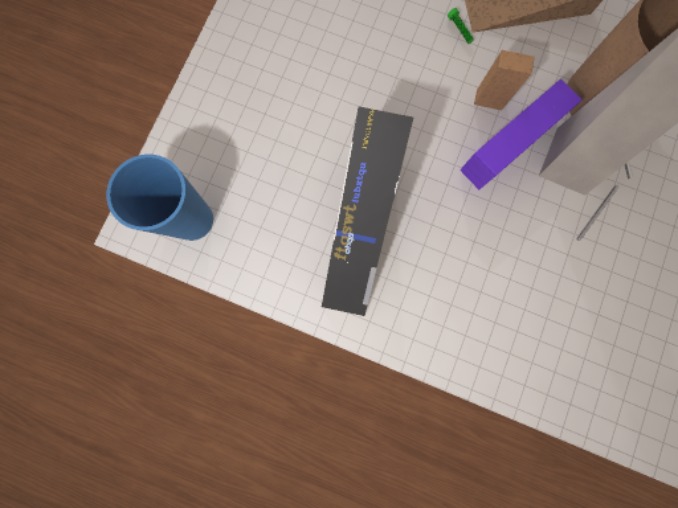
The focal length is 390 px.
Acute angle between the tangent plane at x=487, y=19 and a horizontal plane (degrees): 14
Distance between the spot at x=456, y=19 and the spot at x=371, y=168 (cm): 24.4
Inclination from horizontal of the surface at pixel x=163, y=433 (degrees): 0
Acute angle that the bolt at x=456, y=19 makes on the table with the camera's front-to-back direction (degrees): 28
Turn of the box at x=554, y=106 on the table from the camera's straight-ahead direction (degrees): 49
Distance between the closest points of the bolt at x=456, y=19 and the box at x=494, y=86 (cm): 5.5
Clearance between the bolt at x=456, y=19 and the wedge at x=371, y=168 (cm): 16.9
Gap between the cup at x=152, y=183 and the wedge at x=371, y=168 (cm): 12.9
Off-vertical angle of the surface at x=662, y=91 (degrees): 18
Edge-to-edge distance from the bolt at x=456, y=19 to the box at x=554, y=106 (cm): 10.2
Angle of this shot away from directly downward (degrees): 8
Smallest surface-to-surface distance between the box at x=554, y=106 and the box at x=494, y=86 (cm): 2.0
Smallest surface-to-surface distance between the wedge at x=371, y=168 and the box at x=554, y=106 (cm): 7.2
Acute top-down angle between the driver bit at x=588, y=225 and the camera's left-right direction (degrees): 51
